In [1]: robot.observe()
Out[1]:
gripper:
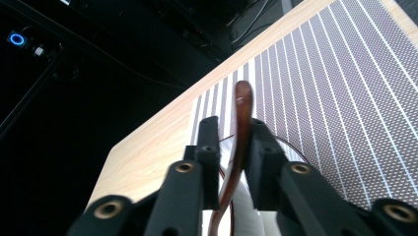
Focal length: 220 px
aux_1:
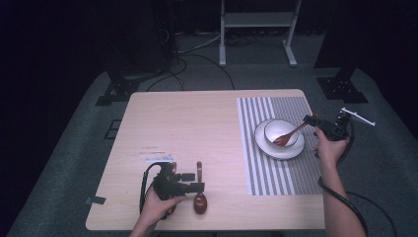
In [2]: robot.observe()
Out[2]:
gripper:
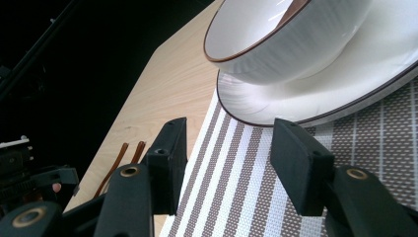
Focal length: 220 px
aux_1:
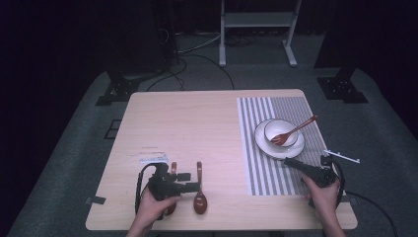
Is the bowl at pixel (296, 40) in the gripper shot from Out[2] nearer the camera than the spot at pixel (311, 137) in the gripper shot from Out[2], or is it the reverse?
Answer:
The spot at pixel (311, 137) in the gripper shot from Out[2], by the look of it.
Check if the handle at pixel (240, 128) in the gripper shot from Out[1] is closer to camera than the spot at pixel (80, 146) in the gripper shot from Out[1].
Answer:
Yes
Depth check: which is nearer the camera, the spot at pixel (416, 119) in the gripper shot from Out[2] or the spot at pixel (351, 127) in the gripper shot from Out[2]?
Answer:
The spot at pixel (416, 119) in the gripper shot from Out[2], I think.
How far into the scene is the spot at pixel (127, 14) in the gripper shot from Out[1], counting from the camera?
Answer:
About 52.6 inches.
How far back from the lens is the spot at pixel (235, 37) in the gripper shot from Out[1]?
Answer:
Somewhere near 75.6 inches.
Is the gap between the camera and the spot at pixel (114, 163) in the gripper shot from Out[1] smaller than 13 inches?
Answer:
No
